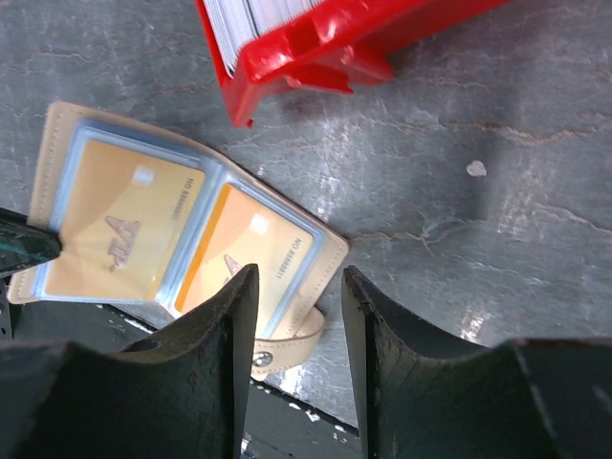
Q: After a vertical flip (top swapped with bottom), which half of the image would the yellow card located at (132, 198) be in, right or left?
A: left
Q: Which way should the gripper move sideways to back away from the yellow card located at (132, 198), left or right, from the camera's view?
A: right
